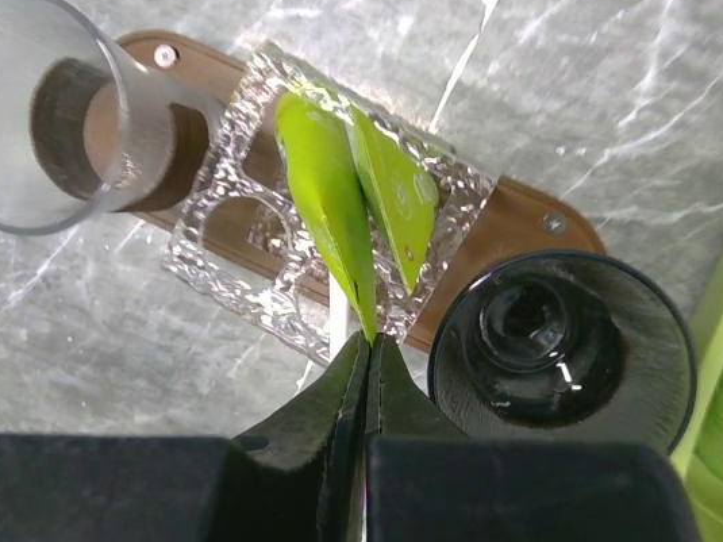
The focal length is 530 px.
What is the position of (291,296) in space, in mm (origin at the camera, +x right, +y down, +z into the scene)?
(-27, 10, 210)

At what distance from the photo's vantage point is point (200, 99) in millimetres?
261

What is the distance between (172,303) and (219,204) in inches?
5.94

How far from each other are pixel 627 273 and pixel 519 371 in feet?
0.379

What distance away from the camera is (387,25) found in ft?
0.958

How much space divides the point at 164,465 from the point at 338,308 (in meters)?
0.172

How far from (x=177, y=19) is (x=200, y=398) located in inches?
9.00

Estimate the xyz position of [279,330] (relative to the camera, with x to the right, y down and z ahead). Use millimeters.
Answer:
(-33, 24, 213)

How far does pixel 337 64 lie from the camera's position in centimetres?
30.0

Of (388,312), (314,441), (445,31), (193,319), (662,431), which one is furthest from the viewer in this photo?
(193,319)

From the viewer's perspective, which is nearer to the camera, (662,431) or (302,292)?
(662,431)

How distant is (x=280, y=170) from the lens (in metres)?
0.203

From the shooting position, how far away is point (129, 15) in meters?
0.321

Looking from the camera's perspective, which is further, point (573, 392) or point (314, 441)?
point (573, 392)

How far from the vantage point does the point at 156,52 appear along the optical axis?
0.290m

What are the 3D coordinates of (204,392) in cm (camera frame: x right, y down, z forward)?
(-9.9, 7.7, 34.1)

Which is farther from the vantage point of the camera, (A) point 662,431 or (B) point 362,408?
(A) point 662,431

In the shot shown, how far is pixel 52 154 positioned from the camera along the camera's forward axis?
24.1 centimetres

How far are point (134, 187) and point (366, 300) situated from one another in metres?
0.118

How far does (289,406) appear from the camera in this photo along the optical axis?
3.68 inches

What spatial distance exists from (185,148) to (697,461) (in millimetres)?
307

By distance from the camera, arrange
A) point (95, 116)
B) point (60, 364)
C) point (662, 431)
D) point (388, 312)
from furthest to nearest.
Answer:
point (60, 364) → point (95, 116) → point (388, 312) → point (662, 431)

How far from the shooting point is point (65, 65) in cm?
22.7
